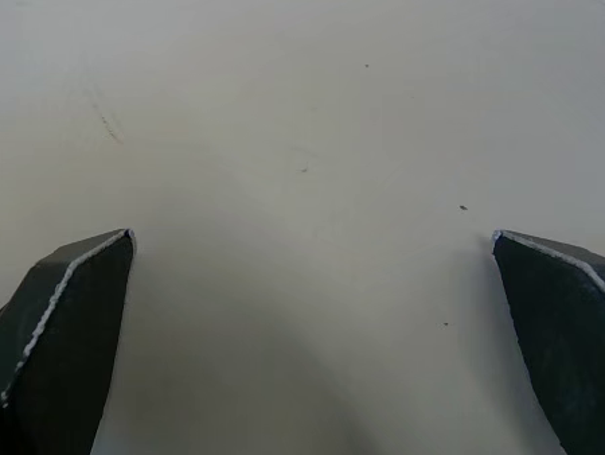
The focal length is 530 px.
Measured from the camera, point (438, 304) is 10.3 cm away.
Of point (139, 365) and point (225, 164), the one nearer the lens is point (139, 365).
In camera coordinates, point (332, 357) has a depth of 9.9 cm.
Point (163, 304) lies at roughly 10.2 cm from the camera.
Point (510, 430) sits 9.3 cm from the camera.
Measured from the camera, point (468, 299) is 10.3 cm away.
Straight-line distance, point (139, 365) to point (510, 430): 6.6 cm.
